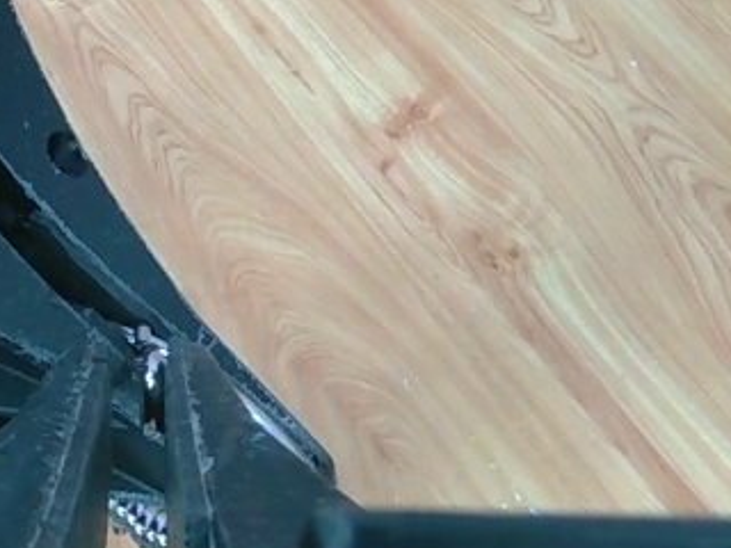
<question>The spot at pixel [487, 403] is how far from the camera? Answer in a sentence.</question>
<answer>The spot at pixel [487, 403] has a depth from the camera of 47.6 cm.</answer>
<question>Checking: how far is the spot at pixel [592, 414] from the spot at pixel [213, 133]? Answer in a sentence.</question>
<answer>Between the spot at pixel [592, 414] and the spot at pixel [213, 133], the distance is 23.5 cm.</answer>
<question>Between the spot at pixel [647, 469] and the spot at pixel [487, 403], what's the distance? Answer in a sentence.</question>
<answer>A straight line from the spot at pixel [647, 469] to the spot at pixel [487, 403] would be 7.1 cm long.</answer>
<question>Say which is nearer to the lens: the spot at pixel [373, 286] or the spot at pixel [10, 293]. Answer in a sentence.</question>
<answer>Between the spot at pixel [373, 286] and the spot at pixel [10, 293], the one more in the foreground is the spot at pixel [10, 293].</answer>
